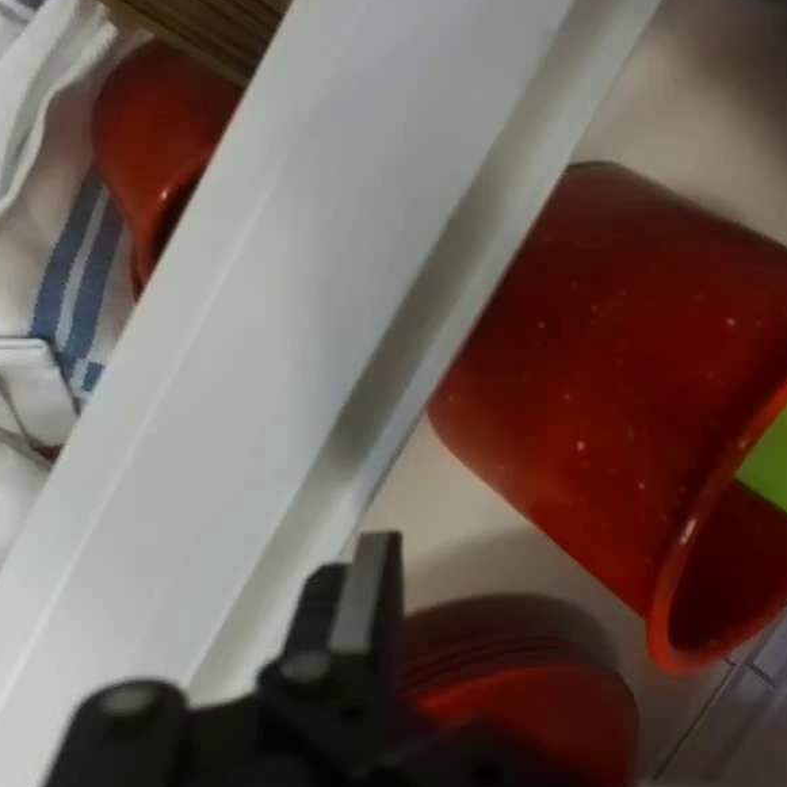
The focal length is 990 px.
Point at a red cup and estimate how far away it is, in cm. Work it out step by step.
Pixel: (665, 324)
Edges: (582, 563), (772, 241)
Size in the image = sqrt((772 - 582)**2 + (563 - 241)**2) = 374 px
Real size ~ 7.6 cm
Depth = focal length * real size / size in the image = 990 * 7.6 / 374 = 20.1 cm
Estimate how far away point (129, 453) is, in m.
0.194
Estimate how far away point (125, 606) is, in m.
0.190
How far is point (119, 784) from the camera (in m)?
0.094
